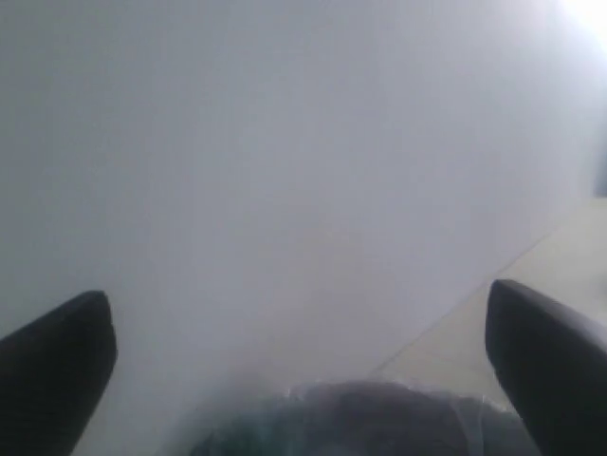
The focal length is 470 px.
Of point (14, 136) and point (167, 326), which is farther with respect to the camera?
point (167, 326)

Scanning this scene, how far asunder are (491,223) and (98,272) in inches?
30.76

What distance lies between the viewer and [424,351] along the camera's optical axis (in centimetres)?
80.3

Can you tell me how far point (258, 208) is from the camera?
504 millimetres

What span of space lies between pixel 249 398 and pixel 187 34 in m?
0.407

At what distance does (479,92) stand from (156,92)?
23.54 inches

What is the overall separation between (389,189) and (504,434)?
40.6 centimetres

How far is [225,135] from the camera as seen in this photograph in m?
0.453

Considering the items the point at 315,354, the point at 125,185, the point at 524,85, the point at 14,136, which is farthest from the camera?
the point at 524,85

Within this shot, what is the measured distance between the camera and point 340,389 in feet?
1.215

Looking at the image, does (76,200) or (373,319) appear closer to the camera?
(76,200)

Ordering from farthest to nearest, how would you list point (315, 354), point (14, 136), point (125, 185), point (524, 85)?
point (524, 85) > point (315, 354) > point (125, 185) > point (14, 136)

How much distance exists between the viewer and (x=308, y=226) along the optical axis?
1.871 feet

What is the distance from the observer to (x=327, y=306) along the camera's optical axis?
2.071 feet

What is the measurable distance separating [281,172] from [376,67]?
7.99 inches

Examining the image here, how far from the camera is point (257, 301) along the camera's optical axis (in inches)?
20.92

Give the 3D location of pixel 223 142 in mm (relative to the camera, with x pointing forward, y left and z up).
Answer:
(452, 76, 62)

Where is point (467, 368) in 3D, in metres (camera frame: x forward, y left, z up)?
(0.753, -0.264, -0.257)

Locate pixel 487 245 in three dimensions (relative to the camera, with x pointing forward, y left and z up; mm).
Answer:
(950, -375, -78)

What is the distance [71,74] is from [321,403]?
0.307 metres

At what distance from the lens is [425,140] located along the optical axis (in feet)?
2.354

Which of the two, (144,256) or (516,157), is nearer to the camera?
(144,256)

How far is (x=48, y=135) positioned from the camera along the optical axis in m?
0.337
